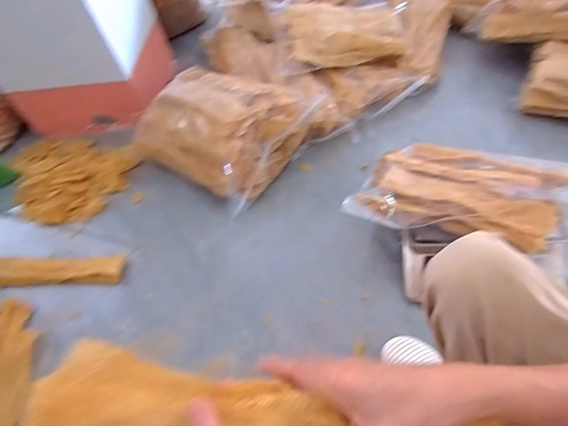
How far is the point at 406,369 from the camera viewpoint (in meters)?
0.264

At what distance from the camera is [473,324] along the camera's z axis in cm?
34.9

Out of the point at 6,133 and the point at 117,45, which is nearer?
the point at 117,45

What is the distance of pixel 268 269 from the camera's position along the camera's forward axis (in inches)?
35.04

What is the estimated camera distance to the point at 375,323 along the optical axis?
2.567 ft

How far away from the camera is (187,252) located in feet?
3.164

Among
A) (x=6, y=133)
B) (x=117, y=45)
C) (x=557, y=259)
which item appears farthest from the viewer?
(x=6, y=133)

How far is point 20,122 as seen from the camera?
124.7 centimetres

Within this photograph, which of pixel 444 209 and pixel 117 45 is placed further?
pixel 117 45

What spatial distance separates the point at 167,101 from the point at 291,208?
17.77 inches

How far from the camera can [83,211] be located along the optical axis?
42.22 inches

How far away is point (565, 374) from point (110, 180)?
3.664ft

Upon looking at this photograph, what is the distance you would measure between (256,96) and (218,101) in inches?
3.96

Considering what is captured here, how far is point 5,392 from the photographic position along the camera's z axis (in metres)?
0.794

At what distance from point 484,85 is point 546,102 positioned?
0.977 ft

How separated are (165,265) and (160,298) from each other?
103 mm

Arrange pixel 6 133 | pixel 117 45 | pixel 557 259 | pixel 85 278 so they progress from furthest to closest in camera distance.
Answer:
pixel 6 133 > pixel 117 45 > pixel 85 278 > pixel 557 259

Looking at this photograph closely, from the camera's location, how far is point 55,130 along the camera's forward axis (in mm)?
1264

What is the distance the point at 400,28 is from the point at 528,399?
3.866 ft

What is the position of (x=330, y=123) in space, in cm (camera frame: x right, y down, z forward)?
(13.4, -25.6, 105.4)

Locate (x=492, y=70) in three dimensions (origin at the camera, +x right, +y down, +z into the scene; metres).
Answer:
(0.719, -0.493, 1.218)

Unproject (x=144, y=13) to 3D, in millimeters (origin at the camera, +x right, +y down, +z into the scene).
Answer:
(-440, -640, 1245)

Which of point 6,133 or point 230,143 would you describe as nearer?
point 230,143
